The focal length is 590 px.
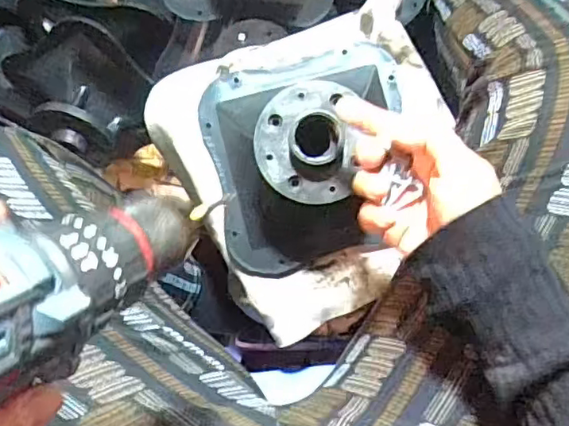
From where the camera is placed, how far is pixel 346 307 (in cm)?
52.7

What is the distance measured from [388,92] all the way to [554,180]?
7.49 inches

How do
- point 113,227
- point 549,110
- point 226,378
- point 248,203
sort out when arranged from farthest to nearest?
point 248,203 → point 226,378 → point 549,110 → point 113,227

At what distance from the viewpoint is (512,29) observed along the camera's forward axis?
0.476m

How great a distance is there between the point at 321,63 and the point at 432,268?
25.7cm

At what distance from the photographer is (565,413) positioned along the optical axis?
317 millimetres

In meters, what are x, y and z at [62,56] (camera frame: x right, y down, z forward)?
(-0.246, -0.173, 0.651)

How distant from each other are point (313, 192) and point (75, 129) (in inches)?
13.06

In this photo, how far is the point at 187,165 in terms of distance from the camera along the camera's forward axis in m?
0.547

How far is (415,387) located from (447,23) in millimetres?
354

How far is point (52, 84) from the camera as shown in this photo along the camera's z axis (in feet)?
2.178

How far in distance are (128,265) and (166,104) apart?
1.101 feet

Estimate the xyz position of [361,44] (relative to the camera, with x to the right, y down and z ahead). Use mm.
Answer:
(72, -157, 550)

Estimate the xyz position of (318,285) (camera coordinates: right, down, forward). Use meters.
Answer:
(0.031, 0.066, 0.533)

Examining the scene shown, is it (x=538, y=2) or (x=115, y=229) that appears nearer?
(x=115, y=229)

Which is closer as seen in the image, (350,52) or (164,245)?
(164,245)

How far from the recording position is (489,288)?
330 mm

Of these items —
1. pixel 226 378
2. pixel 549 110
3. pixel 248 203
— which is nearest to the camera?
pixel 549 110

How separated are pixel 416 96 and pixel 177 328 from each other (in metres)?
0.296

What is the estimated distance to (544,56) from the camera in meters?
0.430

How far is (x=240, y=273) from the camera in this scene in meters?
0.536

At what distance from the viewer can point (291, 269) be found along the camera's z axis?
52.7 centimetres

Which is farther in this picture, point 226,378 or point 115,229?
point 226,378
